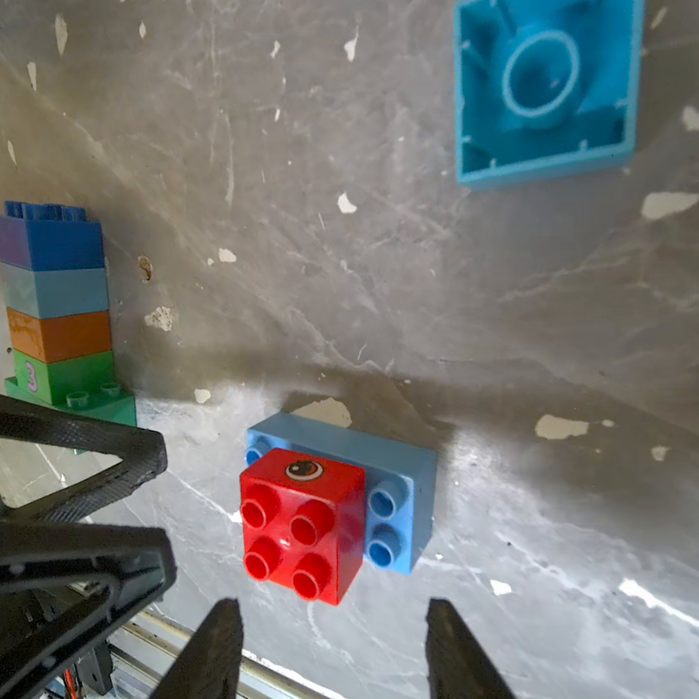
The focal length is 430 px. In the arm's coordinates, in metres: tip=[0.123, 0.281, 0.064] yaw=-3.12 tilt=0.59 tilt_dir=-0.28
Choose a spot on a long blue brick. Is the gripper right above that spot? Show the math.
Long blue brick: at (400, 497)
Where the gripper would land: (395, 533)
Offset right in the image ≈ 0.000 m
Offset up in the image ≈ 0.011 m
Image right, in the arm's axes = (cos(yaw), sin(yaw)) = (cos(-3.12), sin(-3.12)) = (-1.000, -0.022)
Image up, in the arm's axes = (-sin(yaw), cos(yaw)) = (0.022, -1.000)
Move = offset right · image right + offset up · image up = 0.000 · (-1.000, -0.022) + 0.011 · (0.022, -1.000) = (0.000, -0.011) m
Target = tip + move = (0.123, 0.281) + (0.000, -0.011) = (0.123, 0.270) m
Distance to move = √(0.000² + (-0.011)²) = 0.011 m
Lined up (within 0.02 m)? 0.011 < 0.02, so yes
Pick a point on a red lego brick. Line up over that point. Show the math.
Red lego brick: at (301, 525)
Where the gripper would land: (395, 533)
Offset right in the image ≈ -0.020 m
Offset up in the image ≈ 0.005 m
Image right, in the arm's axes = (cos(yaw), sin(yaw)) = (cos(-3.12), sin(-3.12)) = (-1.000, -0.022)
Image up, in the arm's axes = (-sin(yaw), cos(yaw)) = (0.022, -1.000)
Move = offset right · image right + offset up · image up = -0.020 · (-1.000, -0.022) + 0.005 · (0.022, -1.000) = (0.020, -0.005) m
Target = tip + move = (0.123, 0.281) + (0.020, -0.005) = (0.143, 0.276) m
Distance to move = √(0.020² + (-0.005)²) = 0.021 m
Lined up already (within 0.02 m)? 0.021 ≥ 0.02, so no
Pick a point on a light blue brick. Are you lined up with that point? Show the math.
Light blue brick: at (547, 91)
Where the gripper would land: (395, 533)
Offset right in the image ≈ 0.024 m
Offset up in the image ≈ 0.104 m
Image right, in the arm's axes = (cos(yaw), sin(yaw)) = (cos(-3.12), sin(-3.12)) = (-1.000, -0.022)
Image up, in the arm's axes = (-sin(yaw), cos(yaw)) = (0.022, -1.000)
Move = offset right · image right + offset up · image up = 0.024 · (-1.000, -0.022) + 0.104 · (0.022, -1.000) = (-0.022, -0.105) m
Target = tip + move = (0.123, 0.281) + (-0.022, -0.105) = (0.101, 0.176) m
Distance to move = √((-0.022)² + (-0.105)²) = 0.107 m
Lined up (within 0.02 m)? 0.107 ≥ 0.02, so no
